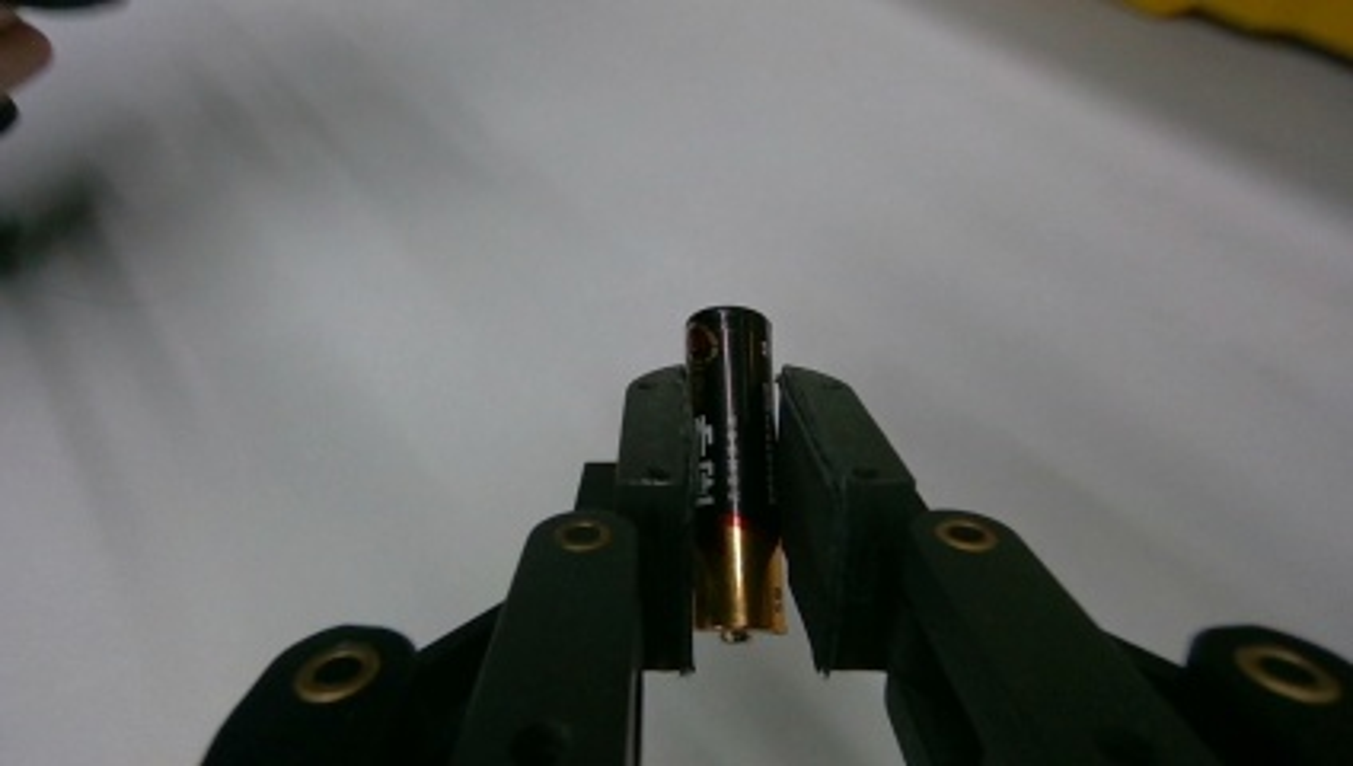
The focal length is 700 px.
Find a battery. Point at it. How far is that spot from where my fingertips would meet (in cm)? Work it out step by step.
Where the fingertips would meet: pixel (730, 422), depth ≈ 11.2 cm
Battery: pixel (732, 464), depth ≈ 8.9 cm
Forward = object depth - fingertip depth = 8.9 - 11.2 = -2.3 cm
Right of the fingertips ≈ -0.1 cm
Down from the fingertips ≈ 0.4 cm
Total distance = sqrt(forward^2 + right^2 + down^2) = sqrt((-2.3)^2 + (-0.1)^2 + 0.4^2) = 2.3 cm
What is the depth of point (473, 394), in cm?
17.4
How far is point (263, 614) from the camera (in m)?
0.155
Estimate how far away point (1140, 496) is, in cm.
13.9
